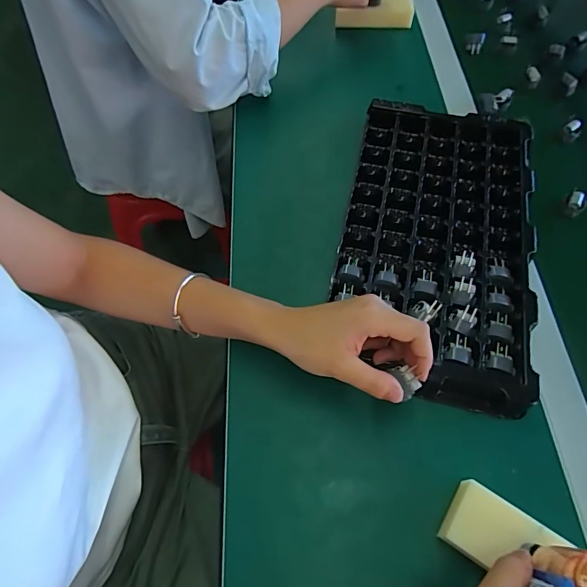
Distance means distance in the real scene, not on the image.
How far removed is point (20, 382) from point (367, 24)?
0.694 m

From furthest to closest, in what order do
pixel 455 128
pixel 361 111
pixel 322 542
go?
pixel 361 111 → pixel 455 128 → pixel 322 542

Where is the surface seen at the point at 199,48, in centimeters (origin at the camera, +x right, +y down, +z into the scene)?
(-10.7, -27.8, 47.6)

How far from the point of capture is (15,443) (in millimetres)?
233

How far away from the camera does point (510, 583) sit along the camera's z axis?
0.271 metres

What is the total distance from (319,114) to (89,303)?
41.2 centimetres

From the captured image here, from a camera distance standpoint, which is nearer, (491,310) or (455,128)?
(491,310)

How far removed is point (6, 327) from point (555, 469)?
1.414ft

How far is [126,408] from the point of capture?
0.409m

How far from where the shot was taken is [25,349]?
0.254m

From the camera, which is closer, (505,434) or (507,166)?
(505,434)

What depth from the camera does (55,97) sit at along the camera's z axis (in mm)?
715

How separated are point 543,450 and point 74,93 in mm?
801

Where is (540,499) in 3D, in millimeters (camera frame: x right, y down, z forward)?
(209, 174, 354)

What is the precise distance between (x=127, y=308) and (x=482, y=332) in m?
0.344

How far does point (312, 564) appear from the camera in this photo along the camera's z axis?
336 millimetres

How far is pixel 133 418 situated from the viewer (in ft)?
1.337

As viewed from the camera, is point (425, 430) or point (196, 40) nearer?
point (425, 430)

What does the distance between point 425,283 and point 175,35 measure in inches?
15.32

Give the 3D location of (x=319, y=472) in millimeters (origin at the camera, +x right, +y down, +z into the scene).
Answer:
(23, 158, 370)

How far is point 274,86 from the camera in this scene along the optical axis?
0.594m

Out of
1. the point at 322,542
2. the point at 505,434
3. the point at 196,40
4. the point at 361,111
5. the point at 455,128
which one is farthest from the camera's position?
the point at 361,111

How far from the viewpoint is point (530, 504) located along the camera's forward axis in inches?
13.92
